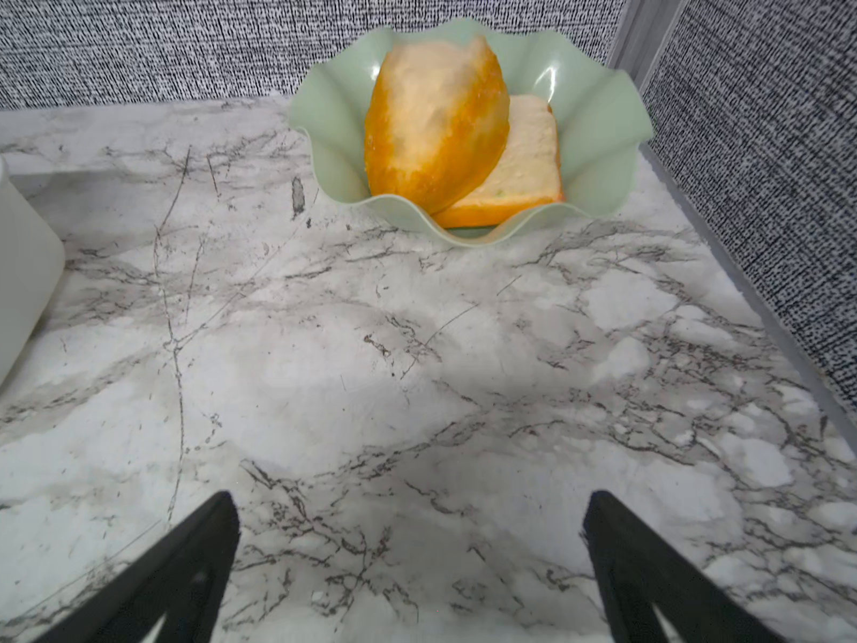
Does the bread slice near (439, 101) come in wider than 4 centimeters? yes
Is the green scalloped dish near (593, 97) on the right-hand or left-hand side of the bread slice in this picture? right
